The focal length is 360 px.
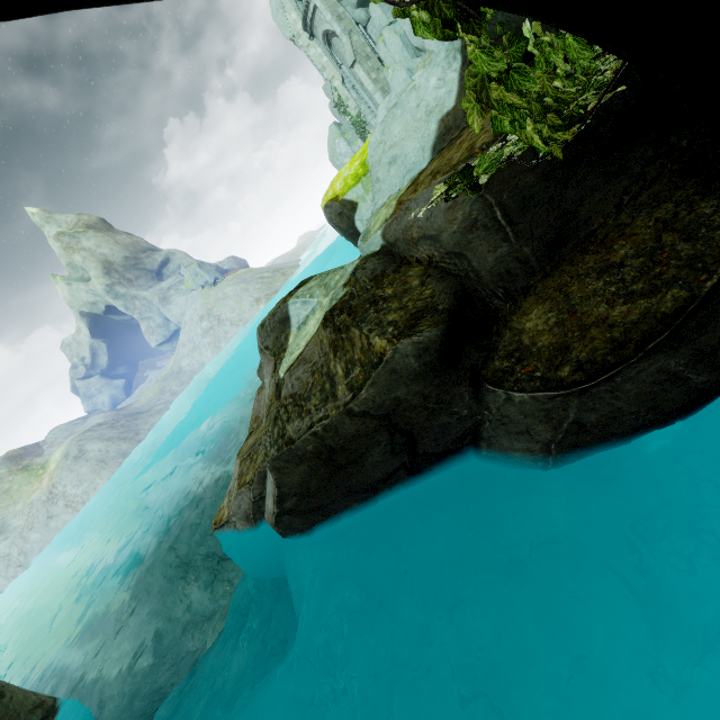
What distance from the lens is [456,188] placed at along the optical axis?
2648 mm

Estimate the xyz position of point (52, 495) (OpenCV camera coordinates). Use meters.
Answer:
(-24.99, 11.01, 29.23)

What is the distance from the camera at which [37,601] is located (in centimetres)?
2544

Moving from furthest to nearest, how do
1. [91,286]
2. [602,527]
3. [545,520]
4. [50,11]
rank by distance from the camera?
1. [91,286]
2. [545,520]
3. [602,527]
4. [50,11]

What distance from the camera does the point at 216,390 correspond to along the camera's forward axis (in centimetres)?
3597

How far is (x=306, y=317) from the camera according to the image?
496cm

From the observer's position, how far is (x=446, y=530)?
372 centimetres

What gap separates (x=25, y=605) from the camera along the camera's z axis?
2558 cm

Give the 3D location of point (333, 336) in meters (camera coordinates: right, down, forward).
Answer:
(-0.29, -0.26, 4.01)

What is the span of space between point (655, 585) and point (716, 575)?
324 mm

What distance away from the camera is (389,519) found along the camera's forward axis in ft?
14.5

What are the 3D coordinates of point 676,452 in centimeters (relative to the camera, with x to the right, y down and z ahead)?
(242, 71, 275)

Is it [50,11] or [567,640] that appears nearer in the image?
[50,11]

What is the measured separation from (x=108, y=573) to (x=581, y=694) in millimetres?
29869

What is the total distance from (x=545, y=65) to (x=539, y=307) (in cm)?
163

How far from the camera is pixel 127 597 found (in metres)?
21.3

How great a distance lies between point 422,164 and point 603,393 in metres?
3.74

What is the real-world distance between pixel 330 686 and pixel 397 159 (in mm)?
6150

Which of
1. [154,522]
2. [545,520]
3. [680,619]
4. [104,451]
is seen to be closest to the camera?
[680,619]

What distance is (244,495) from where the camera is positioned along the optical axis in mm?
5680

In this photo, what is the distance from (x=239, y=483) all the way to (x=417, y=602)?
3.75 m

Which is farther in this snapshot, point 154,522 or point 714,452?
point 154,522

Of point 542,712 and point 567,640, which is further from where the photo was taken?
point 567,640
